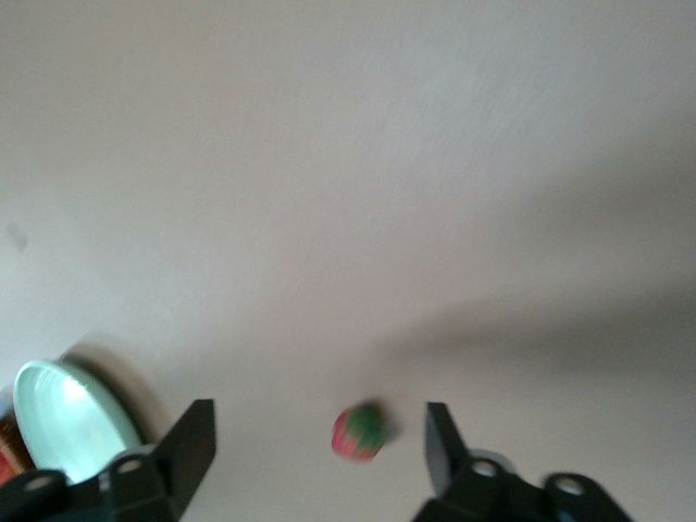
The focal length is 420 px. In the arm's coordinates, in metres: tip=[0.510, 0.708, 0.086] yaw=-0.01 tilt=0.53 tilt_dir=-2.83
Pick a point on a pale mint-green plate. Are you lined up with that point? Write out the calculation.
Pale mint-green plate: at (73, 424)
Where the gripper would land: (402, 333)
Offset right in the picture ≈ -0.368 m
Offset up in the picture ≈ -0.186 m
Picture right, in the arm's axes = (cos(yaw), sin(yaw)) = (cos(-0.01), sin(-0.01)) = (1.000, -0.010)
Picture up, in the arm's axes = (-sin(yaw), cos(yaw)) = (0.010, 1.000)
Move = offset right · picture right + offset up · picture up = -0.368 · (1.000, -0.010) + (-0.186) · (0.010, 1.000) = (-0.370, -0.182) m
New position = tip + move = (0.510, 0.708) + (-0.370, -0.182) = (0.140, 0.526) m
Distance to move = √((-0.370)² + (-0.182)²) = 0.412 m
Lined up (within 0.02 m)? 0.412 ≥ 0.02, so no
